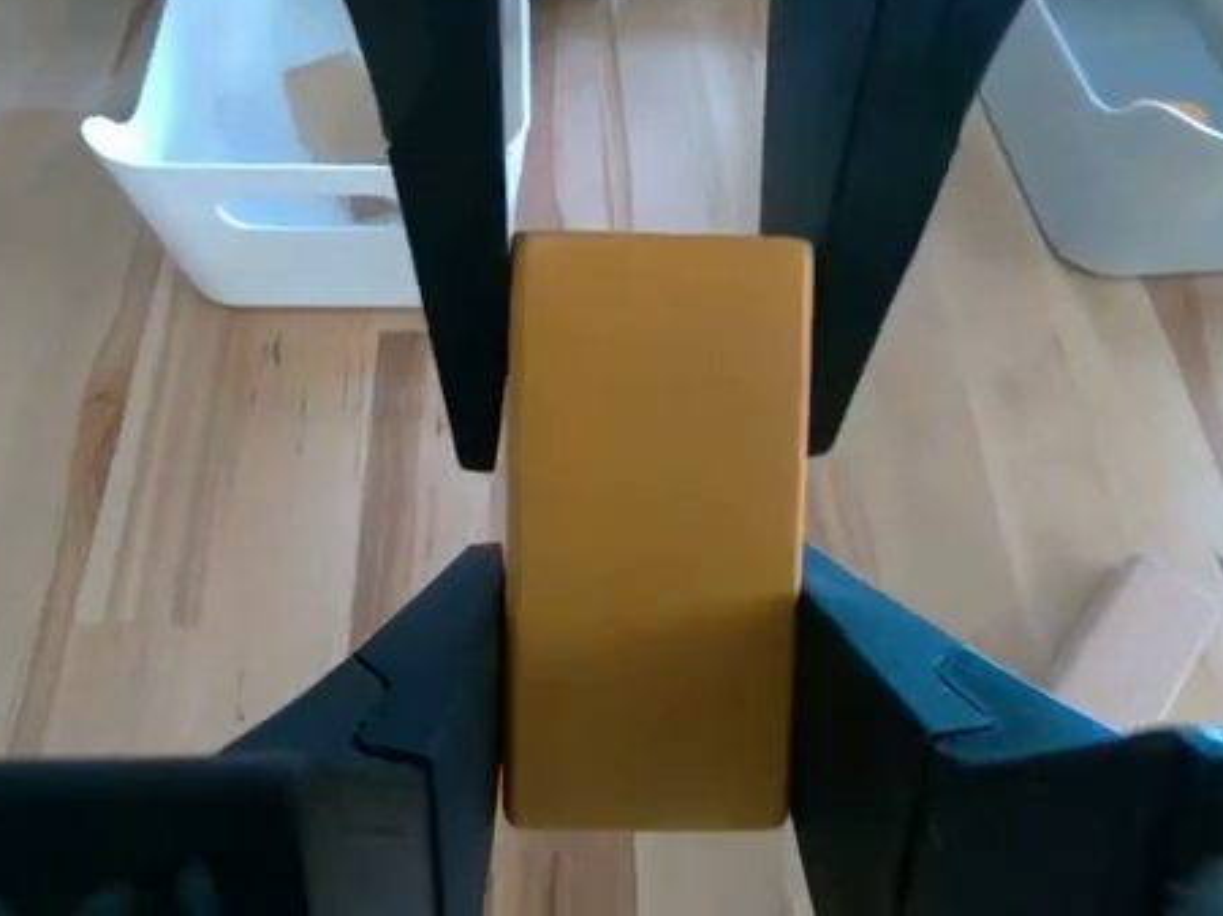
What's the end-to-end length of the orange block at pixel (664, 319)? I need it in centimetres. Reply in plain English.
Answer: It's 5.9 cm long.
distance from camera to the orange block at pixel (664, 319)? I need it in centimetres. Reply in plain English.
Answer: I'd say 8.7 cm.
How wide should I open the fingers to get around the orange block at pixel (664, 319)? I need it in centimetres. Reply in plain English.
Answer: Just about 2.9 cm.
